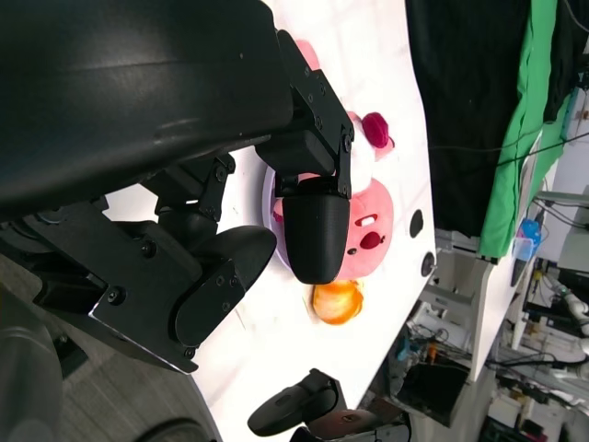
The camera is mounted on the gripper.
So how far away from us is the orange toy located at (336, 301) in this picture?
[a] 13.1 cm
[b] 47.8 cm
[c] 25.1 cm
[b] 47.8 cm
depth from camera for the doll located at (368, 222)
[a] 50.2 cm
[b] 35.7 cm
[b] 35.7 cm
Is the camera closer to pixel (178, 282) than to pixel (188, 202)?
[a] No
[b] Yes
[b] Yes
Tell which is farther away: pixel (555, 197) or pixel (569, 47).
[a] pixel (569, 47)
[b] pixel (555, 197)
[b] pixel (555, 197)
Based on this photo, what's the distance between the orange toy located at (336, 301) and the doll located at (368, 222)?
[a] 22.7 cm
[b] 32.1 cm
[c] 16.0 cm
[c] 16.0 cm
